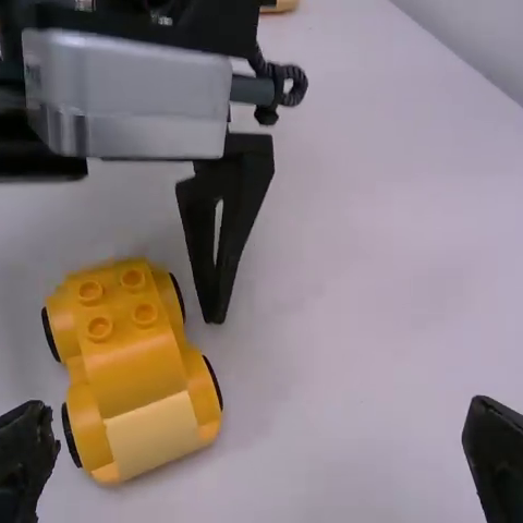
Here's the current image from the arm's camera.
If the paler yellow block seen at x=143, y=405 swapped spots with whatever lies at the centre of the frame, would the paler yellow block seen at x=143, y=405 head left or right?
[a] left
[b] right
b
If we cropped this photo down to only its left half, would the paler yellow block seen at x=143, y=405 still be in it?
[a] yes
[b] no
a
